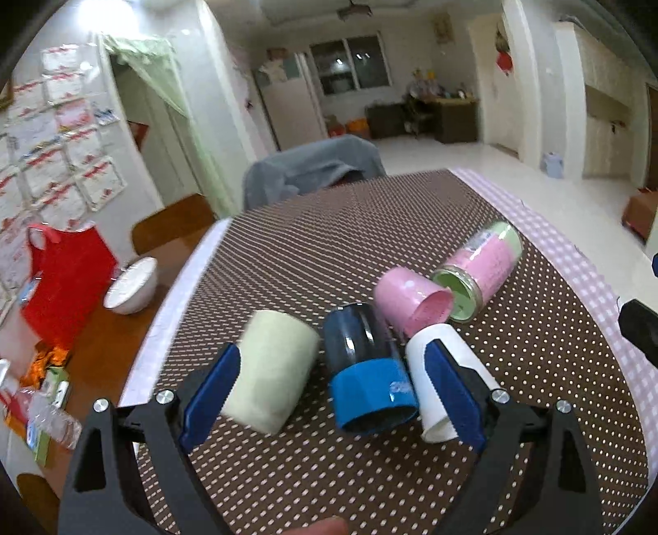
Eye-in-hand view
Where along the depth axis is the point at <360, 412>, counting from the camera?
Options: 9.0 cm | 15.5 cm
15.5 cm
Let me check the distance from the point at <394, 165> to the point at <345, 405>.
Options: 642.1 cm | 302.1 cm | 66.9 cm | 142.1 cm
302.1 cm
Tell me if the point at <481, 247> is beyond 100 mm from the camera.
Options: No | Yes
Yes
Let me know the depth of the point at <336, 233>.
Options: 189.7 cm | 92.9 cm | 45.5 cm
45.5 cm
